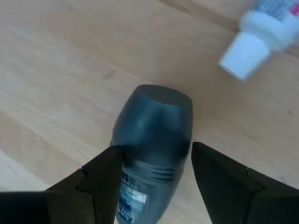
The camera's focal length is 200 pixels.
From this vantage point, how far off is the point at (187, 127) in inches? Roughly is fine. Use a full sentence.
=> From the viewpoint of this photo, the point at (187, 127) is 4 inches away.
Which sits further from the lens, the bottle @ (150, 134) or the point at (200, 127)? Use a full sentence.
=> Depth comparison of the point at (200, 127) and the bottle @ (150, 134): the farther is the point at (200, 127).
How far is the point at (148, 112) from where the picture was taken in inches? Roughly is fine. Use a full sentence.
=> The distance from the camera to the point at (148, 112) is 4 inches.
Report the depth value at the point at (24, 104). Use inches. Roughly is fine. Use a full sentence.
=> The distance between the lens and the point at (24, 104) is 7 inches.
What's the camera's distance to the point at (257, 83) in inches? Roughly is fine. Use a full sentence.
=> The distance from the camera to the point at (257, 83) is 5 inches.
